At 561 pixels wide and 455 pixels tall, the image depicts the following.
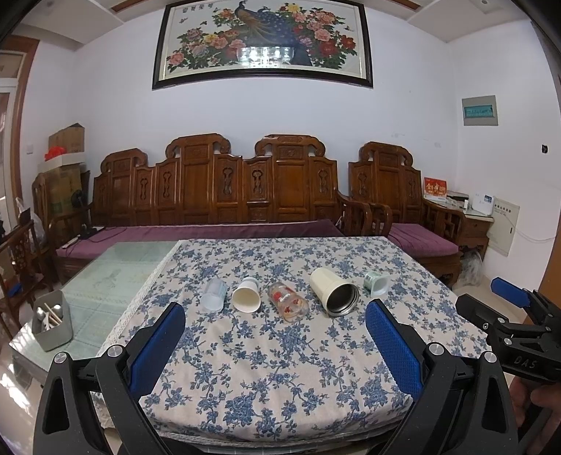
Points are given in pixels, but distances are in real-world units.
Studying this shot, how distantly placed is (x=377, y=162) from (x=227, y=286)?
1.56 meters

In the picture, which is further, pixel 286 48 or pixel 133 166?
pixel 133 166

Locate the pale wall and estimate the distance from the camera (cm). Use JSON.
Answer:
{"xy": [404, 111], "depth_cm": 155.6}

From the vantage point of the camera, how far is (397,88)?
1497mm

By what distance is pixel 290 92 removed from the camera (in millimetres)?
1494

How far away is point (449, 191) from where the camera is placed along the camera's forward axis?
5.538 ft

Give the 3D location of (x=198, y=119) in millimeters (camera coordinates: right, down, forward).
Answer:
(-622, -844, 1507)

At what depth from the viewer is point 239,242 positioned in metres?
0.95

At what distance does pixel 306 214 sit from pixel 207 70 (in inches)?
54.60

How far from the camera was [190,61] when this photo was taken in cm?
133.9

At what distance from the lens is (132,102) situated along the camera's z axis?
4.575 ft

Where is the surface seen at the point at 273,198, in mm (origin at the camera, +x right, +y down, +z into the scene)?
(-52, -208, 1613)

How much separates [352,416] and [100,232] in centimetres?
193.4

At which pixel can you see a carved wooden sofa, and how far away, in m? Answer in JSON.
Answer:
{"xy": [239, 196], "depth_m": 1.597}

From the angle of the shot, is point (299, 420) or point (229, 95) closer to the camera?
point (299, 420)

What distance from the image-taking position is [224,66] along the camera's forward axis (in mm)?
1387

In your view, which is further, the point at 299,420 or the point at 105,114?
the point at 105,114

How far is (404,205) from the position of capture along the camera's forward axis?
1655 millimetres

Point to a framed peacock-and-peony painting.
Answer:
(264, 46)

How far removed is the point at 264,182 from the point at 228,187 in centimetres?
26.8
